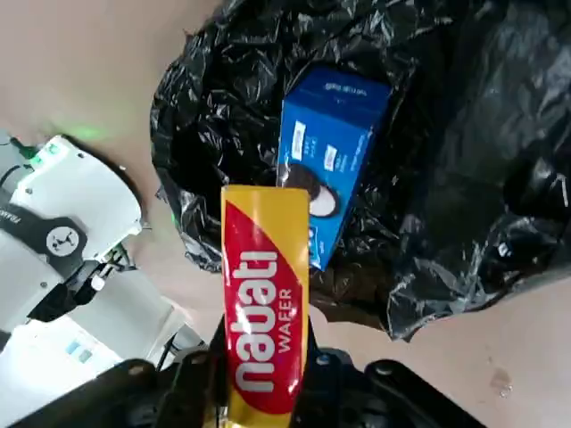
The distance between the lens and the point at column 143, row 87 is 13.6 inches.
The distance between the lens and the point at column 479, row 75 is 6.2 inches.
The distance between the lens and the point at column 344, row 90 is 9.0 inches.
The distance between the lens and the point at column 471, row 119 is 6.4 inches.
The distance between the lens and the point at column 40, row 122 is 19.3 inches.
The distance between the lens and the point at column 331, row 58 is 9.3 inches.
